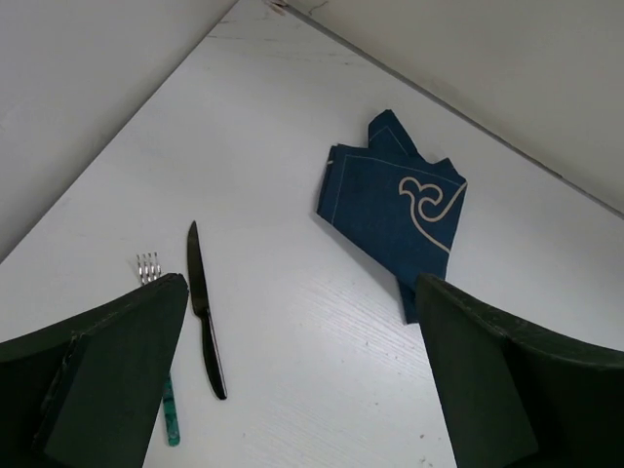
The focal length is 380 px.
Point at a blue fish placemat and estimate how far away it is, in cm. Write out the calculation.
Position in the image: (393, 202)
Endpoints: (350, 146), (446, 263)
Size in pixels = √((446 − 350)² + (263 − 146)²) = 151 px
Actual size ≈ 21.6 cm
Depth = focal length × actual size / size in pixels = 380 × 21.6 / 151 = 54.4 cm
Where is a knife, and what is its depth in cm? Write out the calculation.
Position in the image: (200, 302)
Endpoints: (188, 233), (218, 397)
Size in pixels = √((218 − 188)² + (397 − 233)²) = 167 px
Actual size ≈ 19.8 cm
Depth = focal length × actual size / size in pixels = 380 × 19.8 / 167 = 45.1 cm
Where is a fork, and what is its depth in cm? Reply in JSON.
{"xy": [148, 262], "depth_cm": 45.5}
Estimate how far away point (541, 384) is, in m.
0.068
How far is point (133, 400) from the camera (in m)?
0.107
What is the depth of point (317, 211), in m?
0.520
